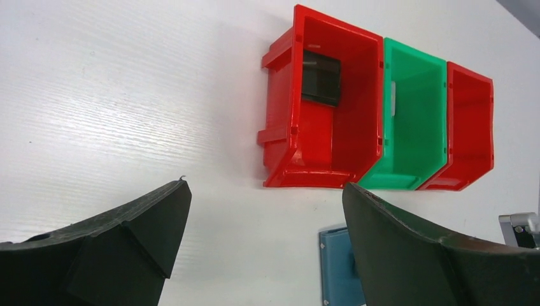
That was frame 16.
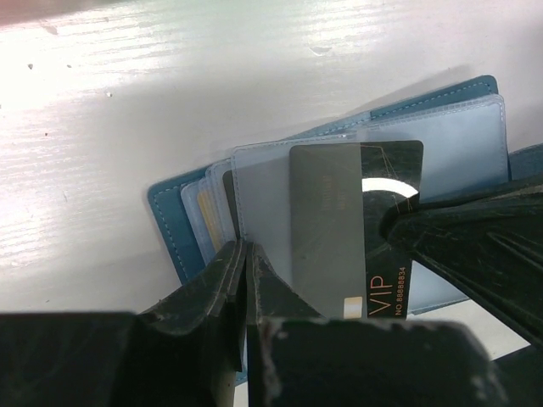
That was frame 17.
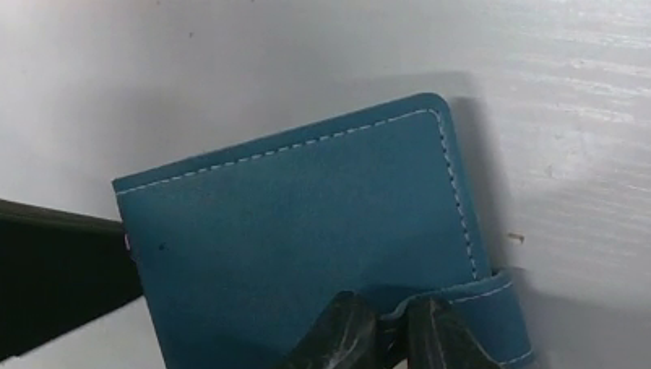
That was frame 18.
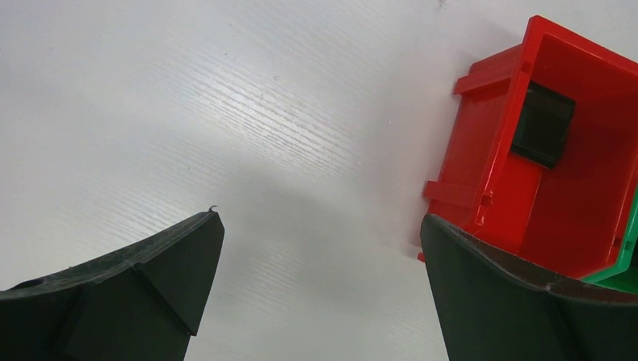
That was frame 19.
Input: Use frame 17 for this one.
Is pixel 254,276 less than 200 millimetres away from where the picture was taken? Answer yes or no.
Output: Yes
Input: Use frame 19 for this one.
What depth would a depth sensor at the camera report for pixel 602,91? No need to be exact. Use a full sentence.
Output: Relative to the camera, pixel 602,91 sits at a depth of 255 millimetres.
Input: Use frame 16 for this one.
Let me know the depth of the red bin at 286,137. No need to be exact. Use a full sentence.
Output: The range from the camera to the red bin at 286,137 is 263 millimetres.
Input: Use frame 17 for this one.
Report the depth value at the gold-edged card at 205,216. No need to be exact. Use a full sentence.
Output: The range from the camera to the gold-edged card at 205,216 is 147 millimetres.
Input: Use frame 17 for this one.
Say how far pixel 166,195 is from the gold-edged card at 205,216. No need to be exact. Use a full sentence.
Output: The real-world distance between pixel 166,195 and the gold-edged card at 205,216 is approximately 17 millimetres.
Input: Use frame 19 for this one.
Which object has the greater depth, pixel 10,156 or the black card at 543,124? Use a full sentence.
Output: Of pixel 10,156 and the black card at 543,124, the camera is farther from the black card at 543,124.
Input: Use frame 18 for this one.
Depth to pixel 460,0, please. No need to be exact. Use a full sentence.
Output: The z-distance from the camera to pixel 460,0 is 153 millimetres.
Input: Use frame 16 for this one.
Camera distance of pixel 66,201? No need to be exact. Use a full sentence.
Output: In camera coordinates, pixel 66,201 has a depth of 237 millimetres.
